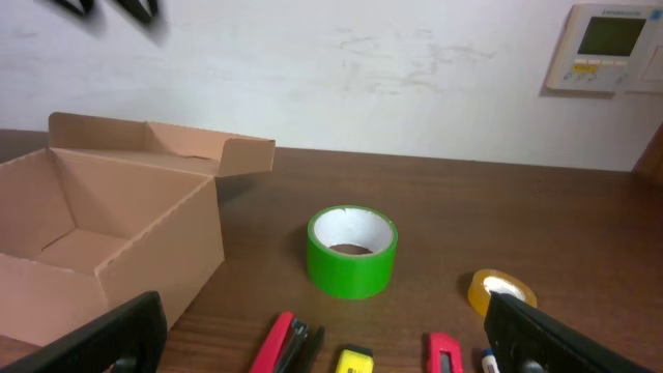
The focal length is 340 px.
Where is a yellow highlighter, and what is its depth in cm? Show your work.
Position in the image: (353, 351)
Edge pixels: (340, 359), (372, 359)
Size in pixels = 372 - 340 = 32 px
True size ≈ 2.4 cm
Depth = focal length × true size / size in pixels = 340 × 2.4 / 32 = 25.5 cm
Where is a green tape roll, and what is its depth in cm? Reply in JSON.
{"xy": [350, 276], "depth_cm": 30.3}
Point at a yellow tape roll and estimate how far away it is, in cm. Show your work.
Position in the image: (491, 280)
Edge pixels: (467, 295), (525, 285)
Size in pixels = √((525 - 467)² + (295 - 285)²) = 59 px
True size ≈ 5.6 cm
Depth = focal length × true size / size in pixels = 340 × 5.6 / 59 = 32.3 cm
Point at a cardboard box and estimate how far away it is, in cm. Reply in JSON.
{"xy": [111, 228], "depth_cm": 37.7}
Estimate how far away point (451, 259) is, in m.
0.379
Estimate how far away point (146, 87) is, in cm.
59.6
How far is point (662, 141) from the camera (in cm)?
58.3
